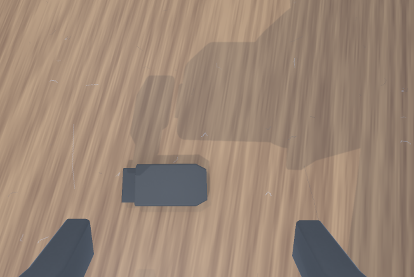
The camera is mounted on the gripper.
[request] What lateral offset separates the plug from the gripper's fingertips?
[reply] 0.6 inches to the left
[request] Forward distance along the tool axis, fingertips to the plug?
[reply] 1.8 inches
